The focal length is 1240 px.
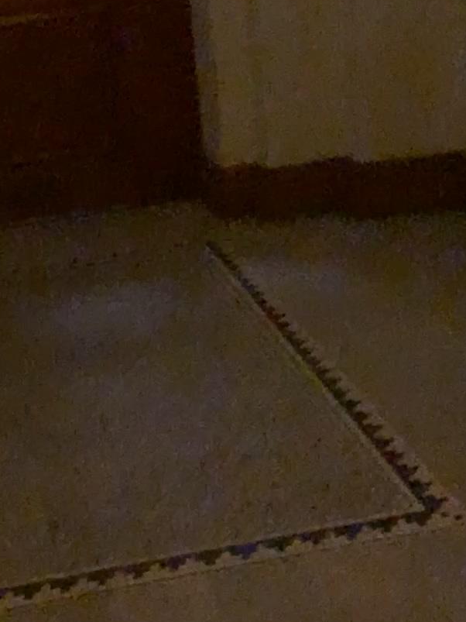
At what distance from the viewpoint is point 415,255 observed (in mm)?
4548

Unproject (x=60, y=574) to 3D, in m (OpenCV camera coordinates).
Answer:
(-0.37, 0.57, 2.65)

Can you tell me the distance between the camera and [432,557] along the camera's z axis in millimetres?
2599

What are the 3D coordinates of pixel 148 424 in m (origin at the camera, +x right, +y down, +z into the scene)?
(-0.23, 0.30, 3.33)

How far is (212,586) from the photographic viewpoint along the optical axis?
2569 mm

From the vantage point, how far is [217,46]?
4960 millimetres

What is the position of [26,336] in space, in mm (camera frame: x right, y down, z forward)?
(-681, 84, 4040)

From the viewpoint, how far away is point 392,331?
3825mm

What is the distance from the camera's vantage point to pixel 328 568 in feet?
8.50

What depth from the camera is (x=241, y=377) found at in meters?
3.58

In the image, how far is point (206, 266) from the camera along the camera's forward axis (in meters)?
4.60

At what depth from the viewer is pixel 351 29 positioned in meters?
4.81
